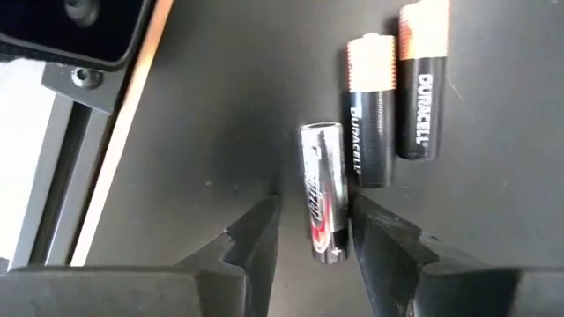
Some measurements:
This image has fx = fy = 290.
Input: Distance of the spot at pixel (114,276) from the lens, in m? Number only.
Output: 0.034
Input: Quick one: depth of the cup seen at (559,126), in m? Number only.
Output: Cup not visible.
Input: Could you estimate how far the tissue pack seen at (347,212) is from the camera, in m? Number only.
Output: Not in this picture.
Input: The spot at pixel (174,174): more than 0.08 metres from the lens or not? Yes or no?
Output: Yes.
